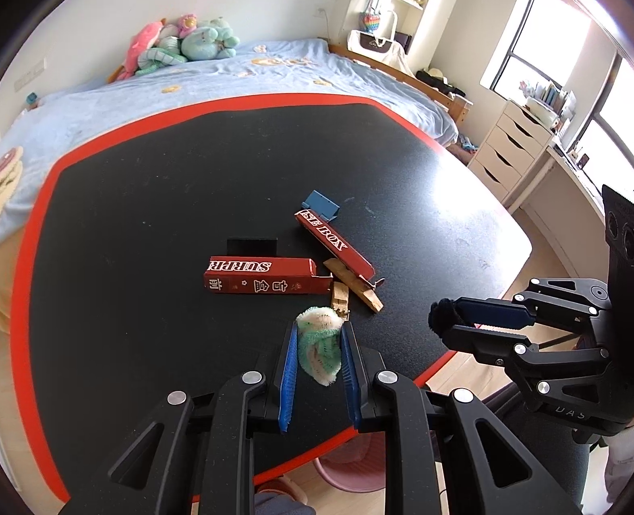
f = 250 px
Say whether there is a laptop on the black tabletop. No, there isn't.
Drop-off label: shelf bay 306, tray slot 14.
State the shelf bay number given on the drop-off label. Shelf bay 306
Is the distance from the camera to the blue clip @ [322, 205] greater than the distance to the bed @ [195, 90]? nope
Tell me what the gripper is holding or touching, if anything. The gripper is holding a soft, fluffy white-and-green wad between its jaws.
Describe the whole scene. A gripper reaches over a black table with a red edge, where small red boxes and a few other little items lie. Behind it is a bed with light blue bedding and plush toys, and a white drawer unit and desk stand near bright windows. Part of another black robot arm shows on the right.
